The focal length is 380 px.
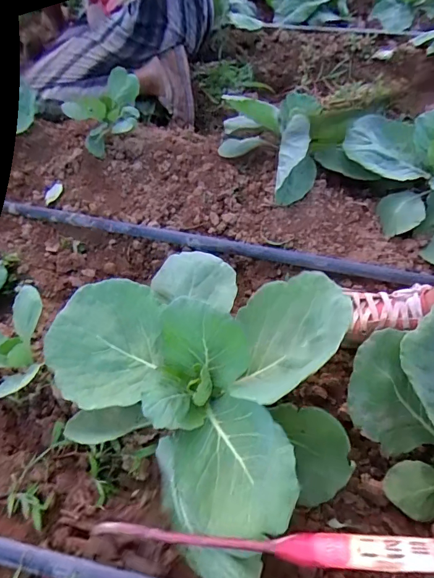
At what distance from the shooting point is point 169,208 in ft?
2.38

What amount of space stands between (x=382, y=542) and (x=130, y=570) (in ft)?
0.81

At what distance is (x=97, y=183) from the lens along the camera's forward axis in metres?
0.75

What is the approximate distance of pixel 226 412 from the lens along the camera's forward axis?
1.475 feet

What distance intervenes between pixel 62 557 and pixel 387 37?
1702 mm

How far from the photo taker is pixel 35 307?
509mm

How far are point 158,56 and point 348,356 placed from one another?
0.84 m

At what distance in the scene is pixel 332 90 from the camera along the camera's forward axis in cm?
111.0

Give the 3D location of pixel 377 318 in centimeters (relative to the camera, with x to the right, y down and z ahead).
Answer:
(22.3, 4.1, 53.3)

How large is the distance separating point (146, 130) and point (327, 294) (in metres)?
0.64

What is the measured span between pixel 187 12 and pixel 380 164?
2.047 feet

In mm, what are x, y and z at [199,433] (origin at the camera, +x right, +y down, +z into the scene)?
(-20, 168, 445)

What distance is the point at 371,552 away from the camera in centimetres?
31.7

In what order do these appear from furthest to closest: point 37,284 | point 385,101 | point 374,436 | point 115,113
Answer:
point 385,101 → point 115,113 → point 37,284 → point 374,436

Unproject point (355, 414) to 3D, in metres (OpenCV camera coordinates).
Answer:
(0.160, 0.145, 0.441)

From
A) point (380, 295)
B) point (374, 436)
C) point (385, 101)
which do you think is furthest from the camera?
point (385, 101)

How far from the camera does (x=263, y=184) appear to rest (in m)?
0.73

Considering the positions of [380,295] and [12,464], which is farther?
[380,295]

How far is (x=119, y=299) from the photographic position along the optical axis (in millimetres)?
512

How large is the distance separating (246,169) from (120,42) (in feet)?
1.60

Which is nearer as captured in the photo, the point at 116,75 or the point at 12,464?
the point at 12,464

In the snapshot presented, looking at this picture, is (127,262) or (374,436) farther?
(127,262)

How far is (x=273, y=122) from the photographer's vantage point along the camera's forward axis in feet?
2.54
